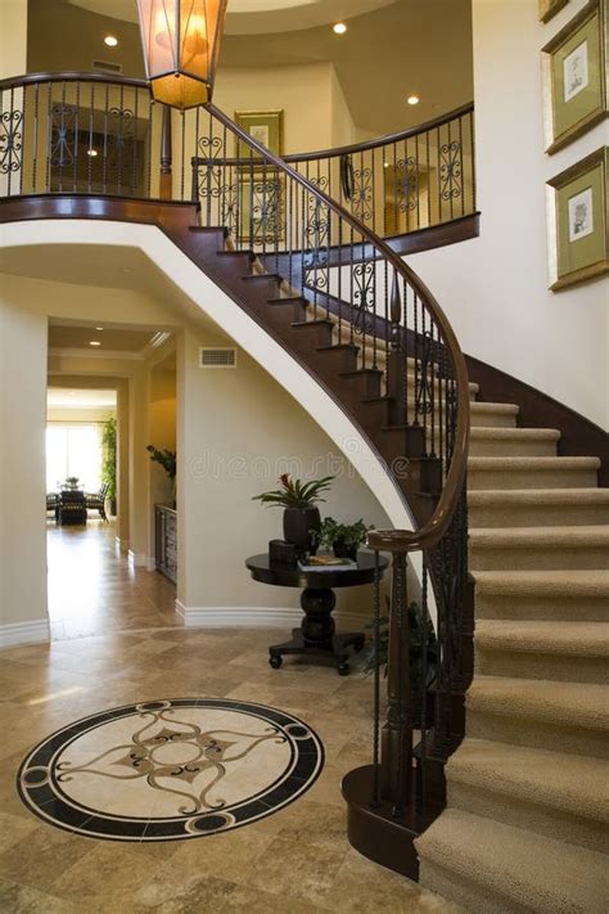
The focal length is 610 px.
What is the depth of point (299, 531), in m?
4.547
